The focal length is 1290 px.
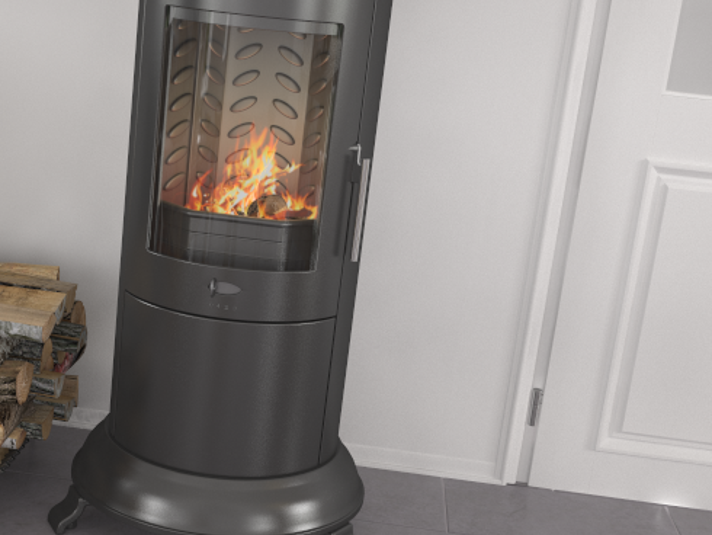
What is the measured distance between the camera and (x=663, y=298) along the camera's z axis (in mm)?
2857

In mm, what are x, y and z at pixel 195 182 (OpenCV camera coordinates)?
(-279, -148, 2234)

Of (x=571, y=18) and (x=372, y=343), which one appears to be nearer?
(x=571, y=18)

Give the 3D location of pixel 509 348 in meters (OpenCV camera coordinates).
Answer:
(0.34, 0.18, 2.89)

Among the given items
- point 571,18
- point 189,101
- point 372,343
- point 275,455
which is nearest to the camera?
point 189,101

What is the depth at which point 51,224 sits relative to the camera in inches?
113

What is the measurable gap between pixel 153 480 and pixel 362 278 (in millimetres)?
747

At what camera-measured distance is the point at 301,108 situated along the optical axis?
7.26ft

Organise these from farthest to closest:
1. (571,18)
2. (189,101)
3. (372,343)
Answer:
(372,343) > (571,18) > (189,101)

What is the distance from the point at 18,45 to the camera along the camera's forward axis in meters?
2.78

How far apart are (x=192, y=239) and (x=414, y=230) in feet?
2.35

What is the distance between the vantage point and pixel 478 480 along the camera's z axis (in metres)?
2.95

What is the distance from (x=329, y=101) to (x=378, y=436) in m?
0.99

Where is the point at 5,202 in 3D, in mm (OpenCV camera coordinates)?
(-789, -146, 2856)

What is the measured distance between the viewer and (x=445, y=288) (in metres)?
2.87

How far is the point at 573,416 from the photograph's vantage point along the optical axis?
2.93 meters

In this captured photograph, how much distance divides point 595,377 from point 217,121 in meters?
1.15

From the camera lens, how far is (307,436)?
2.41m

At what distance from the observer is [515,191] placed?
2.81 metres

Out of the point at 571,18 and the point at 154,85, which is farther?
the point at 571,18

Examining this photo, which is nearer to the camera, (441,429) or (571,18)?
(571,18)

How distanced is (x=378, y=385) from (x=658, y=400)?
620 mm

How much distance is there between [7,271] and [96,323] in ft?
1.08
